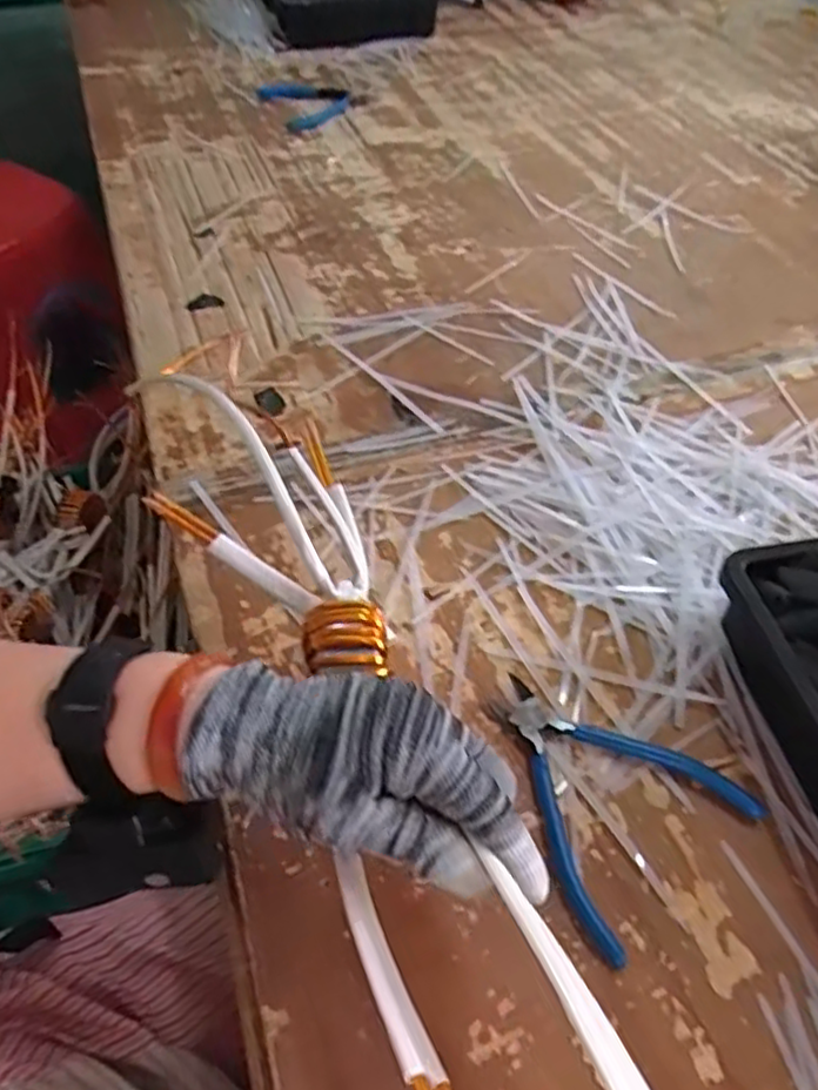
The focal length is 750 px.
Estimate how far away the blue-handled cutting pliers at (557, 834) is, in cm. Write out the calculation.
Edge pixels: (510, 674), (621, 969)
Real span parallel to the image plane ≈ 17.3 cm
Span in pixels = √((621 - 510)² + (969 - 674)²) = 315 px
Distance = focal length · real span / span in pixels = 750 · 17.3 / 315 = 41.2 cm
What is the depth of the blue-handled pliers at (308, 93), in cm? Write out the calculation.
Edge pixels: (256, 88), (360, 101)
Real span parallel to the image plane ≈ 13.6 cm
Span in pixels = √((360 - 256)² + (101 - 88)²) = 105 px
Distance = focal length · real span / span in pixels = 750 · 13.6 / 105 = 97.1 cm
